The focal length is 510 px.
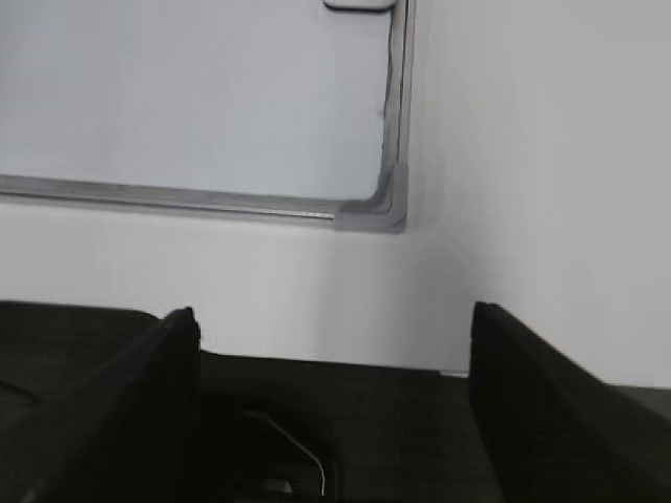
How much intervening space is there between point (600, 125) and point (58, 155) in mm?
374

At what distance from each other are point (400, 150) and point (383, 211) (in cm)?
4.7

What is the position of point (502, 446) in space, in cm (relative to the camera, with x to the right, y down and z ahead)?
(3.2, 3.8, 10.2)

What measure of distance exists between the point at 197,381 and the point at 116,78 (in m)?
0.325

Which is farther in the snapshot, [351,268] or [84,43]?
[84,43]

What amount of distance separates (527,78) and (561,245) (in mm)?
123

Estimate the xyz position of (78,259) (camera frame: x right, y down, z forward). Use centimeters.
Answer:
(-17.1, 0.5, 34.6)

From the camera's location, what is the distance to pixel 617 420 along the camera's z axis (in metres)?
0.073

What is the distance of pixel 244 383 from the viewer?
3.168ft

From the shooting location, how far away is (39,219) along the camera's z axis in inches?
13.91

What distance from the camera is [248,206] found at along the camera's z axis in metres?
0.339

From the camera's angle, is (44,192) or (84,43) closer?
(44,192)

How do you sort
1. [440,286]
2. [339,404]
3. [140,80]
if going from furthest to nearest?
[339,404]
[140,80]
[440,286]

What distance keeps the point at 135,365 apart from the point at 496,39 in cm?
36.5

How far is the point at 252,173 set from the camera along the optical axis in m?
0.349

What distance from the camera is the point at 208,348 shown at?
0.329 metres

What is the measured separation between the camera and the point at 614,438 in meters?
0.069

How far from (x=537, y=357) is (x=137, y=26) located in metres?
0.394

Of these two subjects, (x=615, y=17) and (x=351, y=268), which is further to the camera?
(x=615, y=17)

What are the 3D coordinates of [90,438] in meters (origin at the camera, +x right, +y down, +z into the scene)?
(-0.034, 0.026, 0.073)

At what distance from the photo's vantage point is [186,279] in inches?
13.37

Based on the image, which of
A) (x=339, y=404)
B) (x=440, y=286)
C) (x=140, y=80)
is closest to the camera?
(x=440, y=286)

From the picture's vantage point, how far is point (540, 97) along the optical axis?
1.181ft
